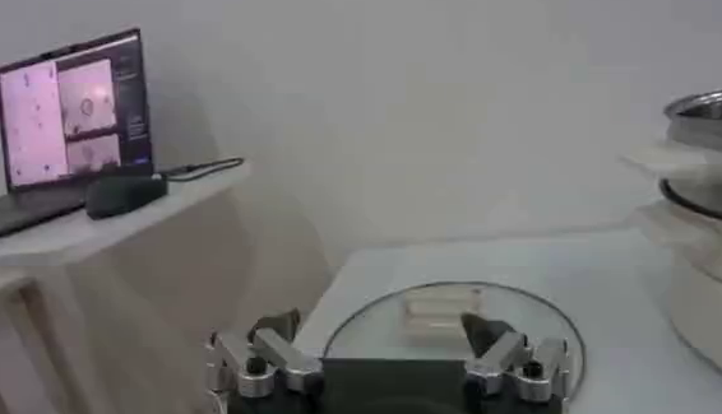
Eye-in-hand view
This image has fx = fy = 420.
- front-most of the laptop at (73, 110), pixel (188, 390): laptop at (73, 110)
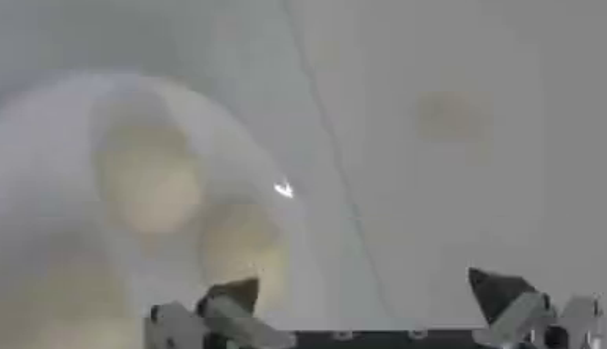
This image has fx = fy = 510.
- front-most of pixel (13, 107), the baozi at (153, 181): pixel (13, 107)
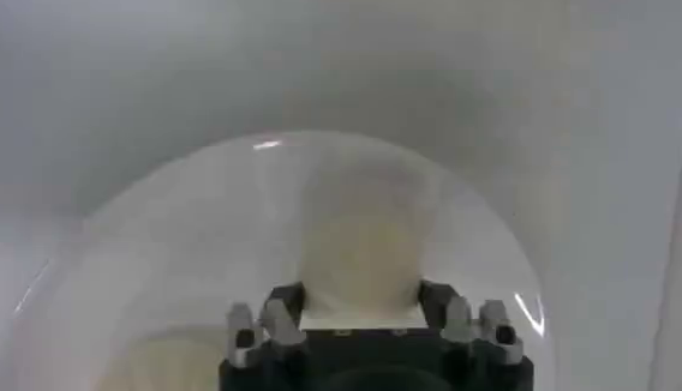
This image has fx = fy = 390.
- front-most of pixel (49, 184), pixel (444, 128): pixel (49, 184)
